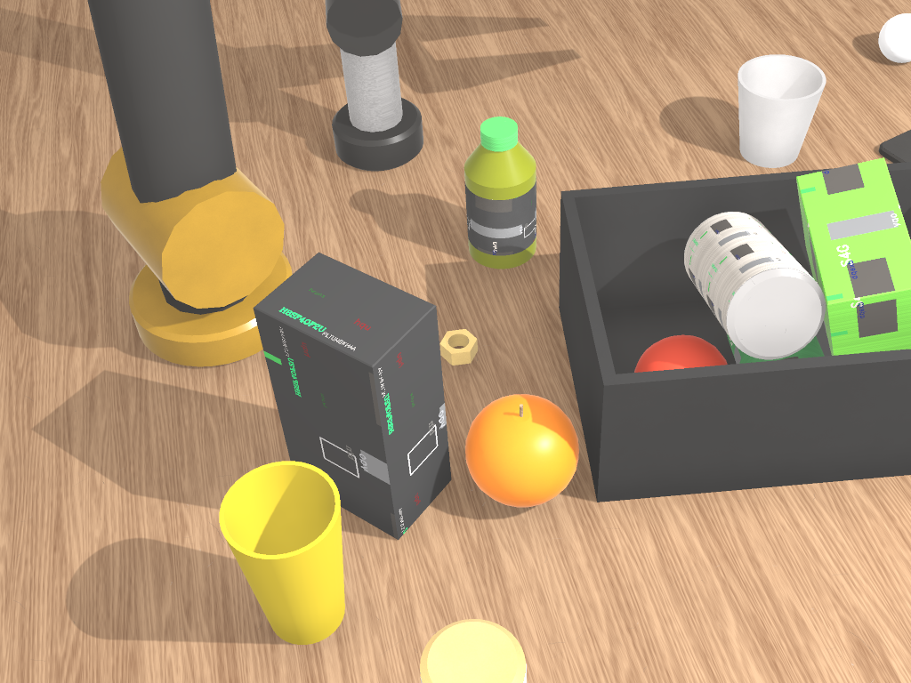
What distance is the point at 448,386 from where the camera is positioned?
879mm

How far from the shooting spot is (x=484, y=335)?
916 millimetres

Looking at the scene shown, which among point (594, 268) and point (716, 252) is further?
point (594, 268)

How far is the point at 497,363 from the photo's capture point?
0.89m

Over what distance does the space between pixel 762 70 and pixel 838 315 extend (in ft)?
1.28

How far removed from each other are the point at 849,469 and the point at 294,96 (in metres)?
0.69

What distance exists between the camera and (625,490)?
0.79m

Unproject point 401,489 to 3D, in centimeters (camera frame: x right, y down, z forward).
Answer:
(-3.6, 9.8, 75.1)

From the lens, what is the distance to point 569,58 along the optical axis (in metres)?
1.21

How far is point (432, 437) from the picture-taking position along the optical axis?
760 mm

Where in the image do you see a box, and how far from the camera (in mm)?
(858, 256), 745 mm

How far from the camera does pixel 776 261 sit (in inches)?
29.32

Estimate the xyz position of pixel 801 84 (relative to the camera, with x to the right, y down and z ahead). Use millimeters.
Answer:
(318, -236, 1044)

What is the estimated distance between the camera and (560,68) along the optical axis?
1193 mm

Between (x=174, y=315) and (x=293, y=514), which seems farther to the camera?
(x=174, y=315)

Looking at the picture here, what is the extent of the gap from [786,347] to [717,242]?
0.309ft

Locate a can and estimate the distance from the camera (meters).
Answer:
[753,285], 0.733 meters

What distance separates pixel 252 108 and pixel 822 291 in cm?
64.9

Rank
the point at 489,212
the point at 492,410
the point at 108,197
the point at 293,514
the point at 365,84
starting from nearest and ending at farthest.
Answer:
the point at 293,514 → the point at 492,410 → the point at 108,197 → the point at 489,212 → the point at 365,84
